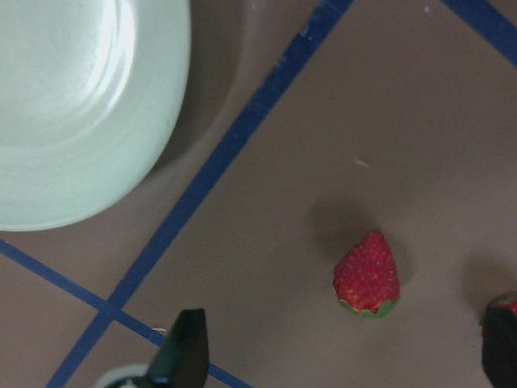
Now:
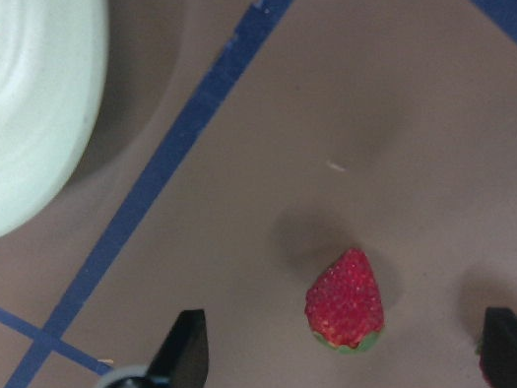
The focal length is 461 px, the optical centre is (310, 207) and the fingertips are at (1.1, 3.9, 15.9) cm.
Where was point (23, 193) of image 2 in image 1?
[109, 183]
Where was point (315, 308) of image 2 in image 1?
[342, 280]
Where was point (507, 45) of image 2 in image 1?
[504, 64]
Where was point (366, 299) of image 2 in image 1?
[385, 272]
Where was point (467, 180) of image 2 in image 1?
[471, 175]
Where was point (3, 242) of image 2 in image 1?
[81, 226]
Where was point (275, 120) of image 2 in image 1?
[312, 125]
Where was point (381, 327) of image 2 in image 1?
[397, 296]
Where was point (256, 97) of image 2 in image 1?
[298, 106]
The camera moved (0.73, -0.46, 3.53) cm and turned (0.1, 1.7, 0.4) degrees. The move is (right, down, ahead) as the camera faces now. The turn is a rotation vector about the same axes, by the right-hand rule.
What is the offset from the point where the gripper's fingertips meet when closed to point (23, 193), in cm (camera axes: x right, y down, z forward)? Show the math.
Match in image 1: (109, 183)
Lens distortion: small
With the camera's turn undone = (109, 183) rotated by (-0.1, -1.7, -0.4) degrees = (92, 185)
Parallax in x = 92 - 23 = 69 px
Pixels from centre = 92 - 310 = -218 px
Depth = (focal length * move right - pixels from centre * move ahead) / parallax = (461 * 0.73 - (-218) * 3.53) / 69 = (336.53 - (-769.54)) / 69 = 1106.07 / 69 = 16.0 cm
Right of the camera = (x - centre x) * depth / focal length = (23 - 310) * 16.0 / 461 = -10.0 cm
Down from the camera = (y - centre y) * depth / focal length = (193 - 207) * 16.0 / 461 = -0.5 cm
Offset = (right, down, depth) - fingertips = (-10.0, -0.5, 16.0) - (1.1, 3.9, 15.9) = (-11.1, -4.4, 0.1) cm
Would closing now pinch that exact spot? no
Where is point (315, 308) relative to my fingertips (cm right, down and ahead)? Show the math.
Match in image 1: (342, 280)
Lens distortion: small
With the camera's turn undone = (342, 280) rotated by (-0.1, -1.7, -0.4) degrees = (329, 281)
Parallax in y = 281 - 308 = -27 px
Pixels from centre = 281 - 207 = 74 px
Depth = (focal length * move down - pixels from centre * move ahead) / parallax = (461 * (-0.46) - 74 * 3.53) / (-27) = (-212.06 - 261.22) / (-27) = -473.28 / (-27) = 17.5 cm
Right of the camera = (x - centre x) * depth / focal length = (315 - 310) * 17.5 / 461 = 0.2 cm
Down from the camera = (y - centre y) * depth / focal length = (308 - 207) * 17.5 / 461 = 3.8 cm
Offset = (right, down, depth) - fingertips = (0.2, 3.8, 17.5) - (1.1, 3.9, 15.9) = (-0.9, -0.1, 1.6) cm
Would closing now pinch that exact spot? no
